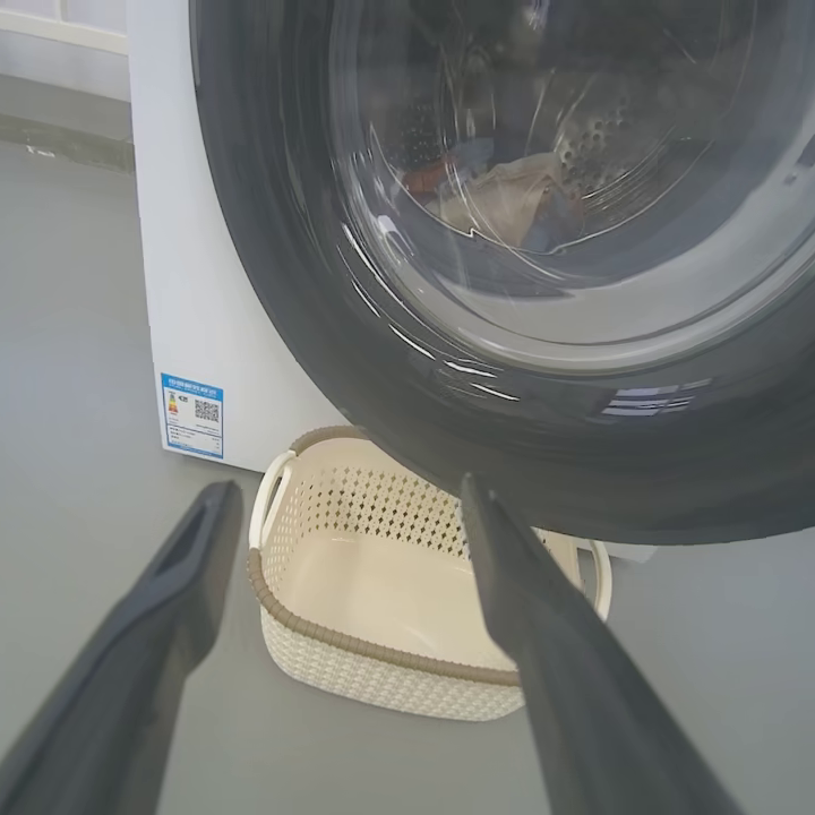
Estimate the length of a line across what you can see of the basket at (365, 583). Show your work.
Actual span ≈ 24.3 cm
Opposite edges: (313, 431), (410, 712)
Apparent span = √((410 − 313)² + (712 − 431)²) = 297 px
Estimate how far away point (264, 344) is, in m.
0.500
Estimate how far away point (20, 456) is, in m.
0.589
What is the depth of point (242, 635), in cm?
49.0
